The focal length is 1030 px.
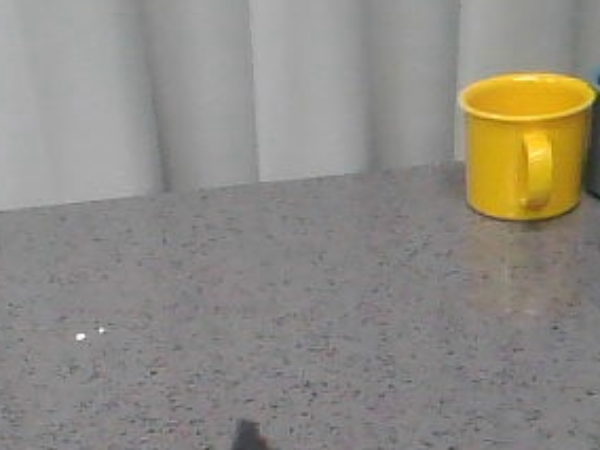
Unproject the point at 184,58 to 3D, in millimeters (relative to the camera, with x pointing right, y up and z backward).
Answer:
(-77, 111, -693)

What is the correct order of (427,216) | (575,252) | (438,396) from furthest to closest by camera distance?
(427,216) → (575,252) → (438,396)

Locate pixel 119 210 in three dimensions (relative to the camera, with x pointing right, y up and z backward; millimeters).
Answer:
(-123, 10, -701)

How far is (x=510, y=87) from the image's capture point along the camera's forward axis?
0.662 m

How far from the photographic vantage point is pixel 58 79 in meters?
0.671

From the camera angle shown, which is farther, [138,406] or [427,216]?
[427,216]

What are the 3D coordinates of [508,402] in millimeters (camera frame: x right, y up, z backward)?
(93, -80, -472)

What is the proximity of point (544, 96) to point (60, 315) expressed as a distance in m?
0.322

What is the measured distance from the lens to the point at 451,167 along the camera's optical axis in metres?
0.720

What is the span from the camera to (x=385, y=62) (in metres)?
0.709

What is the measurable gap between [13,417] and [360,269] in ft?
0.709

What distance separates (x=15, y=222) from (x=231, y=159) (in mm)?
155

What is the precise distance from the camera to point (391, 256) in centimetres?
60.9

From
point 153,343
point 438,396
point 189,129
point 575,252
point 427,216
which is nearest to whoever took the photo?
point 438,396

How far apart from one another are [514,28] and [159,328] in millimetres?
309

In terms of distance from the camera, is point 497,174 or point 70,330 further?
point 497,174

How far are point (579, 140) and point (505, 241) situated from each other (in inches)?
2.85

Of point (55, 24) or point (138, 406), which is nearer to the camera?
point (138, 406)

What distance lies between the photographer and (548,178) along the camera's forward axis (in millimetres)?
606

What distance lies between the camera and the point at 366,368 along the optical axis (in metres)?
0.504

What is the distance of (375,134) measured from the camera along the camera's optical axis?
2.392ft

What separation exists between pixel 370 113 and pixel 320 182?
59 millimetres

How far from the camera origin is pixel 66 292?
1.958 feet
